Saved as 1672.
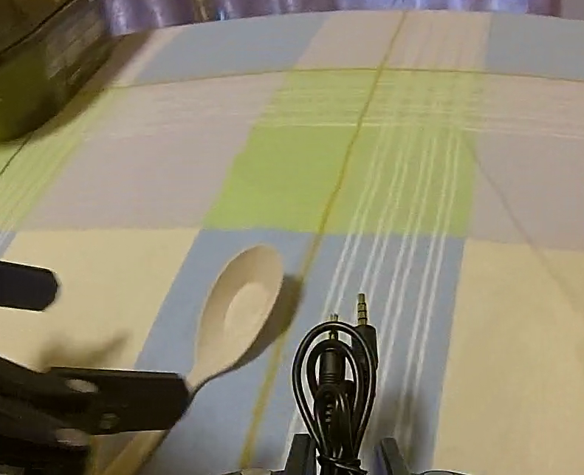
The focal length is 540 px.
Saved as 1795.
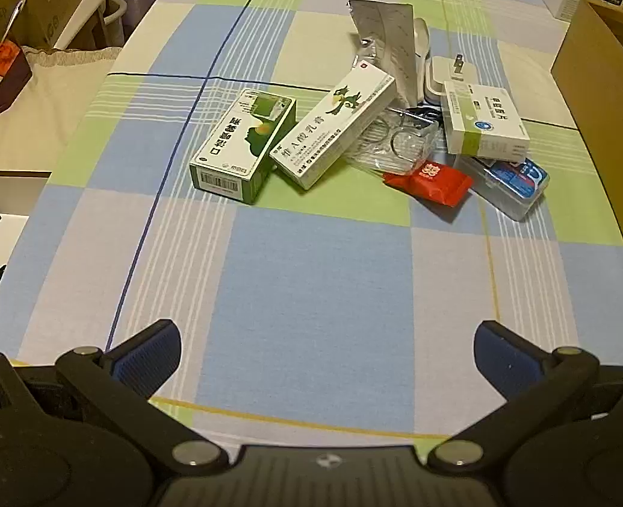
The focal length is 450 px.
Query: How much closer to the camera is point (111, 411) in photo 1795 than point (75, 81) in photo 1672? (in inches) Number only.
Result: 15.5
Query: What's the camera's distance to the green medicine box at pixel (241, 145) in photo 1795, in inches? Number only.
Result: 14.5
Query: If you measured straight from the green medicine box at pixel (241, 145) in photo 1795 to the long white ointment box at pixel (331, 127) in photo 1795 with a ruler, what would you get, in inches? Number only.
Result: 3.1
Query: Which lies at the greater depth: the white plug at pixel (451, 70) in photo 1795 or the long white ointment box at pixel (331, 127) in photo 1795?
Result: white plug
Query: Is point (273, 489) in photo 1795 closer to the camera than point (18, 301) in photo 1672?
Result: yes
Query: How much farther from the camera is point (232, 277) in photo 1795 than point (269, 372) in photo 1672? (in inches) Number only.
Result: 4.0
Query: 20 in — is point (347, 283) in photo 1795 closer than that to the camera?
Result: yes
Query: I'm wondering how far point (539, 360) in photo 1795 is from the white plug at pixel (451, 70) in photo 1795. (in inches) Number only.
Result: 17.2
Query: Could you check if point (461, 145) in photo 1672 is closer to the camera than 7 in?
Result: no
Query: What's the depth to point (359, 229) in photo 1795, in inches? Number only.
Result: 14.6
